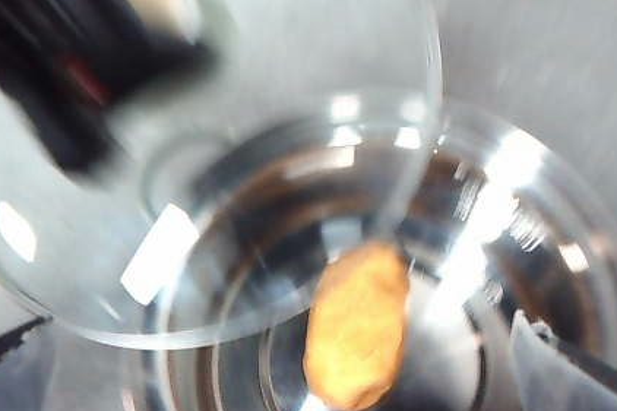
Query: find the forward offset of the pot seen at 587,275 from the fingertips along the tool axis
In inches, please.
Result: 6.4 in
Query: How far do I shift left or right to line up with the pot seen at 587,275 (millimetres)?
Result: right 137 mm
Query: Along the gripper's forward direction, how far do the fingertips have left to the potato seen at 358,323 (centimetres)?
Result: 17.1 cm
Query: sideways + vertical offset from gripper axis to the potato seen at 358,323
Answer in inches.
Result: right 1.2 in and down 4.0 in
